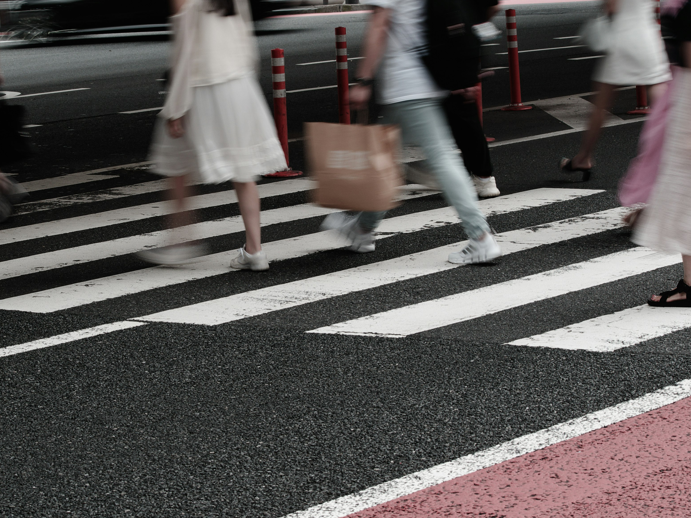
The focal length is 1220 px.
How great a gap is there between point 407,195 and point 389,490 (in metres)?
5.42

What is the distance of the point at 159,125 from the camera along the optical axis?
21.1 feet

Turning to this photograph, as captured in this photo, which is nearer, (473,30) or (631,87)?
(473,30)

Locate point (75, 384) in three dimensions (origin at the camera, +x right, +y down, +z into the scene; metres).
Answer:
(-1.04, 0.48, 4.67)

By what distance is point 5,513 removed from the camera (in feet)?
11.3

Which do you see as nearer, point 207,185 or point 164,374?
point 164,374

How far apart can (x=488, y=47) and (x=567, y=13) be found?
8532 millimetres

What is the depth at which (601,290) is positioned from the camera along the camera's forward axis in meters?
5.80

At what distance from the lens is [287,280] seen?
6.33m

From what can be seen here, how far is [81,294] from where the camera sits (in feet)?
20.2

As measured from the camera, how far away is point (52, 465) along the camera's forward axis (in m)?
3.83

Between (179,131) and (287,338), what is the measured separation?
1.55 m

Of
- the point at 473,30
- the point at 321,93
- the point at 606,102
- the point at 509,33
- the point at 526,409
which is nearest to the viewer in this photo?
the point at 526,409

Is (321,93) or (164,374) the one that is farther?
(321,93)

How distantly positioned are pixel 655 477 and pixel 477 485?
51cm

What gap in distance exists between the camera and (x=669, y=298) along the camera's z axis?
5.38 meters

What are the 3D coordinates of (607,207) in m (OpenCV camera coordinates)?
(1.68, -0.33, 7.89)

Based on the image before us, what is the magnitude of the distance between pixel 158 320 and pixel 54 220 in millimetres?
3014

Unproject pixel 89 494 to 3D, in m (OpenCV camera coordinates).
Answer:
(-0.75, 0.69, 3.56)

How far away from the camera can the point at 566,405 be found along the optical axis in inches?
164

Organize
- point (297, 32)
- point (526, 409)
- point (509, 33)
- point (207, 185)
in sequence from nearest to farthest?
point (526, 409) → point (207, 185) → point (509, 33) → point (297, 32)

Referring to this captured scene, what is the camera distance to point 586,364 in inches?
182

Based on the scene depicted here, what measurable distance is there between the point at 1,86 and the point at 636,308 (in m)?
13.1
